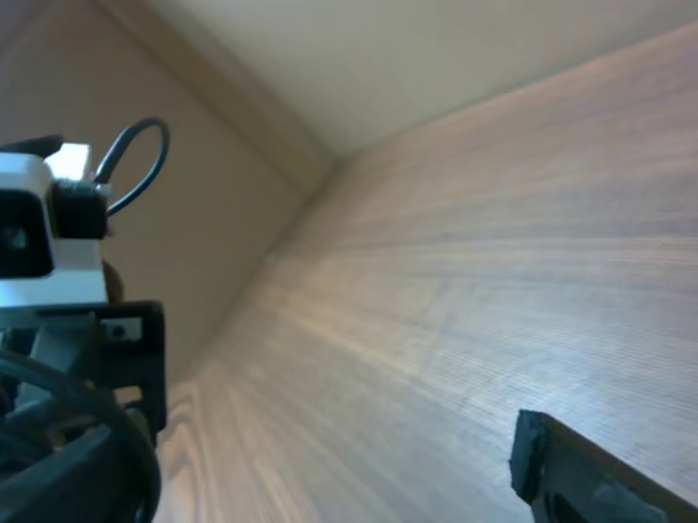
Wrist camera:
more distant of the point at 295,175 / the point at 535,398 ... the point at 295,175
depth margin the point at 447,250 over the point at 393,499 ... 14.7 centimetres
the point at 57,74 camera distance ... 84.3 centimetres
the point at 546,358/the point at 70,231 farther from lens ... the point at 546,358
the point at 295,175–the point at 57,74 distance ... 47.6 centimetres
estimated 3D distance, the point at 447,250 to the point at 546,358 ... 18.4 centimetres
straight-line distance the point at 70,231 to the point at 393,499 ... 26.1 centimetres
